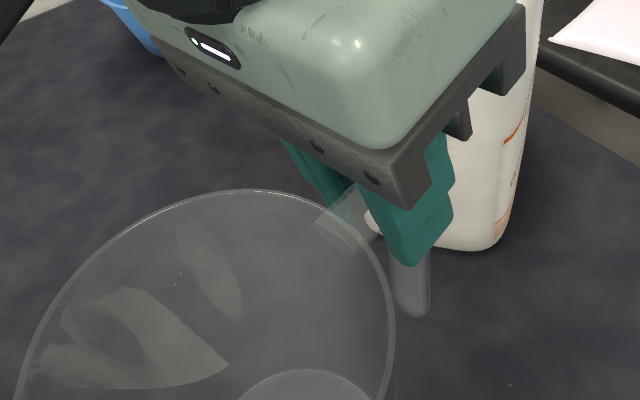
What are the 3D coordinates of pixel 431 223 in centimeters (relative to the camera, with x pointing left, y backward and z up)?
(-4.1, -19.3, -0.9)

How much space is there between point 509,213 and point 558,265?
55 millimetres

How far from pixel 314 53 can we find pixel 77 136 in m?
0.646

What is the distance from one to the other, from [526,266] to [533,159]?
0.123 m

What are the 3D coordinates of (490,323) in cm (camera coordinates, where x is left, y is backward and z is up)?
(-12.8, -39.4, -9.3)

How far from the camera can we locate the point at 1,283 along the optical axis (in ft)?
1.680

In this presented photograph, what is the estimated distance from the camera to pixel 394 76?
0.090 m

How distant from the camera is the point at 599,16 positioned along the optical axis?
100.8cm

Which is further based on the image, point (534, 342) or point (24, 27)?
point (24, 27)

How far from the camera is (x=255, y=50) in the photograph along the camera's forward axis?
10.2 centimetres

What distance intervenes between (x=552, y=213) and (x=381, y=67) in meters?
0.412

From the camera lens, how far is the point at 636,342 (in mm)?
366

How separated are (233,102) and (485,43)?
0.230 ft

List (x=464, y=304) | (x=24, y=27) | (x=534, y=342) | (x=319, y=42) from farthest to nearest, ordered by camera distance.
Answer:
1. (x=24, y=27)
2. (x=464, y=304)
3. (x=534, y=342)
4. (x=319, y=42)

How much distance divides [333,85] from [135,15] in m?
0.082

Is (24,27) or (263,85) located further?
(24,27)

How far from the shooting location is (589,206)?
0.449m

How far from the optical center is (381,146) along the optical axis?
0.102 meters

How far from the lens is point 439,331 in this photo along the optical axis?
39.8 cm

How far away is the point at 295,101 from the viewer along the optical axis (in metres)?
0.109

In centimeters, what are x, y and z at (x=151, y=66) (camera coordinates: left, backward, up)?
(23.7, -73.8, 18.8)

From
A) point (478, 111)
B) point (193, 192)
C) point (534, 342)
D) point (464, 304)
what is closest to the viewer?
point (478, 111)

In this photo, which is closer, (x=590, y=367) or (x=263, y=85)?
(x=263, y=85)
